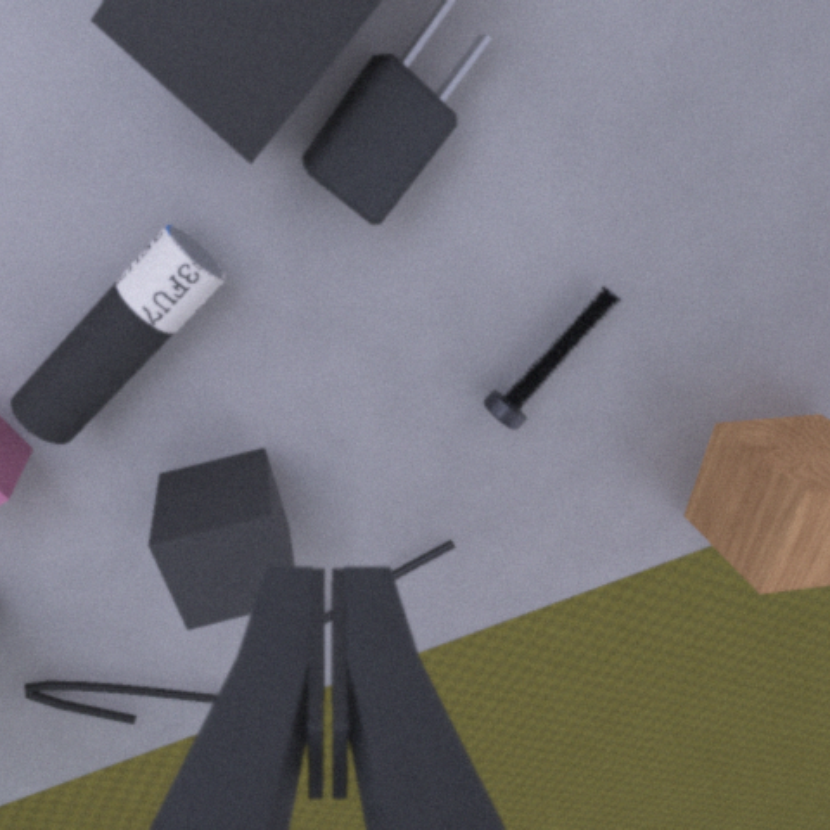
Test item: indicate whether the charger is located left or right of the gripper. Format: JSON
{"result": "right"}
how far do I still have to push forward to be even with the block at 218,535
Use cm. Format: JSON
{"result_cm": 8.0}
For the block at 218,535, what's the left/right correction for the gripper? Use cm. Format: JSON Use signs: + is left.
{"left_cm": 3.3}
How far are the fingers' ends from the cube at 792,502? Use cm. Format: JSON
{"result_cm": 19.0}
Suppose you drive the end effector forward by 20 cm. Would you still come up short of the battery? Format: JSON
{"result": false}
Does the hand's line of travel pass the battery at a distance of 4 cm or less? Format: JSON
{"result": false}
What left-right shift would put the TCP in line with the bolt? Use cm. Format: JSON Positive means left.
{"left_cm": -7.1}
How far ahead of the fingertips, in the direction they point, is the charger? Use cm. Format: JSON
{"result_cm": 9.0}
